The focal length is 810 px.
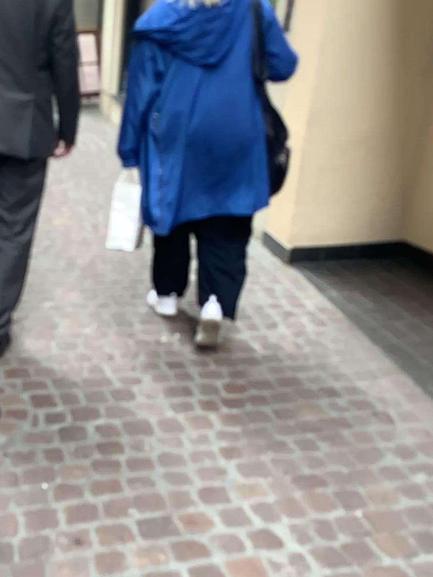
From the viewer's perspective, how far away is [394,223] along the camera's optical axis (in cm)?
460

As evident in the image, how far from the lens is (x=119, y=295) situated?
371 cm

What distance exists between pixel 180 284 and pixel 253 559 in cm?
167

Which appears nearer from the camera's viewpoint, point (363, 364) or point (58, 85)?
point (58, 85)

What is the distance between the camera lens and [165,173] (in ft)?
9.97

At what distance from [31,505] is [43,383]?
28.3 inches

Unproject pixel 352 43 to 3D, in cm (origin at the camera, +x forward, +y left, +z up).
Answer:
(414, -68, 122)

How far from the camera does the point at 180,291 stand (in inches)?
140

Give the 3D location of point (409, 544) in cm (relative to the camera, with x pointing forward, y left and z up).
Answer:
(216, -52, -69)

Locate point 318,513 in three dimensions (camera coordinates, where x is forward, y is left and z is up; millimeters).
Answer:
(2264, -287, -635)

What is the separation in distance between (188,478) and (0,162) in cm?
133

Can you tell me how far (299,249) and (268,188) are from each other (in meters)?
1.36

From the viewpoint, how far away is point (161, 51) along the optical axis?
292 centimetres

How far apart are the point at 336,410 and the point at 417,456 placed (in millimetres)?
352

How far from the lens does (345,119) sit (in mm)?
4263

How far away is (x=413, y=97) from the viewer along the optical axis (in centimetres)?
435

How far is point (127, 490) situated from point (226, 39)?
5.25 feet

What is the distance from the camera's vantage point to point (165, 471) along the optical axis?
240cm

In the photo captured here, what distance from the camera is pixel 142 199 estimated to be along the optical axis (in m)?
3.08
